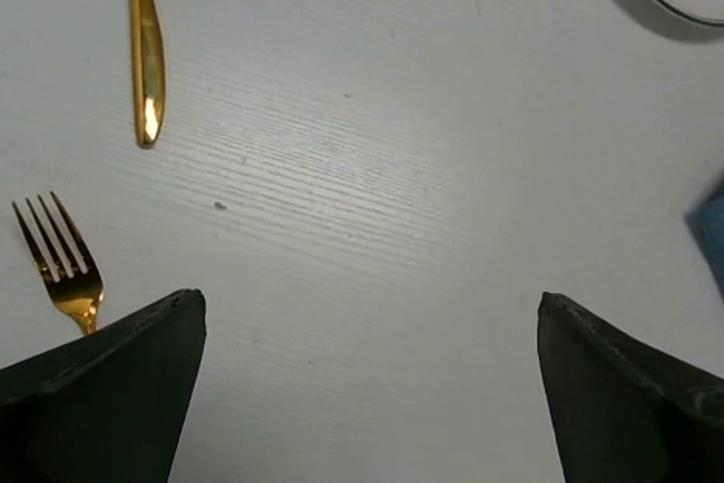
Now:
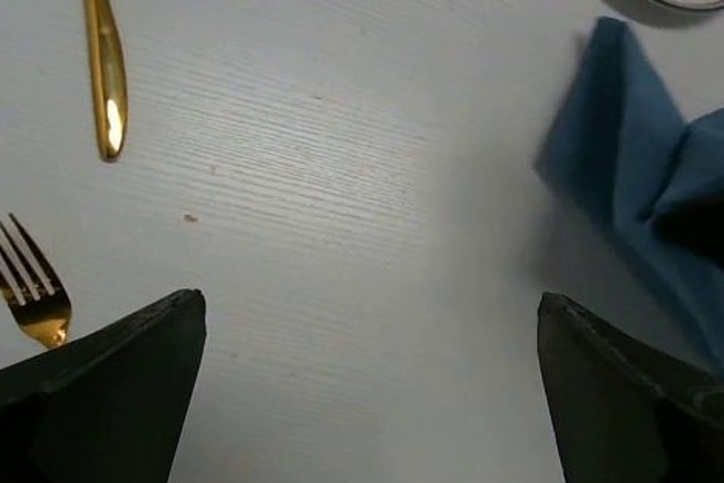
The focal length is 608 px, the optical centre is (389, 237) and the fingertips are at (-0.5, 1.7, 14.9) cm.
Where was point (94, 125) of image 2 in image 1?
[133, 113]
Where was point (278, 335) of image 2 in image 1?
[298, 324]
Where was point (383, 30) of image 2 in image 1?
[412, 33]
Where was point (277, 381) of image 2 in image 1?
[295, 370]
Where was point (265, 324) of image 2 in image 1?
[286, 312]
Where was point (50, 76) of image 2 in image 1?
[94, 64]
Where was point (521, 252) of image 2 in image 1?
[540, 255]
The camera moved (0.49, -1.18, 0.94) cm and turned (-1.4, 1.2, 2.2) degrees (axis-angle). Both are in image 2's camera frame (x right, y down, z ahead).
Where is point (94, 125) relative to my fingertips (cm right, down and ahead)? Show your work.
In image 1: (133, 113)
Lens distortion: small
Corrected for the turn = (133, 113) rotated by (1.4, -1.2, -2.2) degrees = (112, 107)
Disparity in x = 112 - 94 = 18 px
Pixels from centre = 112 - 389 = -277 px
Depth = (focal length * move right - pixels from centre * move ahead) / disparity = (608 * 0.49 - (-277) * 0.94) / 18 = (297.92 - (-260.38)) / 18 = 558.3 / 18 = 31.0 cm
Right of the camera: about -15.2 cm
Down from the camera: about -5.7 cm
Offset = (right, down, depth) - fingertips = (-15.2, -5.7, 31.0) - (-0.5, 1.7, 14.9) = (-14.7, -7.4, 16.1) cm
Between the fingers? no
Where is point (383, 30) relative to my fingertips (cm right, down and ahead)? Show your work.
In image 1: (412, 33)
Lens distortion: small
Corrected for the turn = (412, 33) rotated by (1.4, -1.2, -2.2) degrees = (391, 16)
Disparity in y = 16 - 30 = -14 px
Pixels from centre = 16 - 237 = -221 px
Depth = (focal length * move down - pixels from centre * move ahead) / disparity = (608 * (-1.18) - (-221) * 0.94) / (-14) = (-717.44 - (-207.74)) / (-14) = -509.7 / (-14) = 36.4 cm
Right of the camera = (x - centre x) * depth / focal length = (383 - 389) * 36.4 / 608 = -0.4 cm
Down from the camera = (y - centre y) * depth / focal length = (30 - 237) * 36.4 / 608 = -12.4 cm
Offset = (right, down, depth) - fingertips = (-0.4, -12.4, 36.4) - (-0.5, 1.7, 14.9) = (0.1, -14.1, 21.5) cm
Between the fingers? no
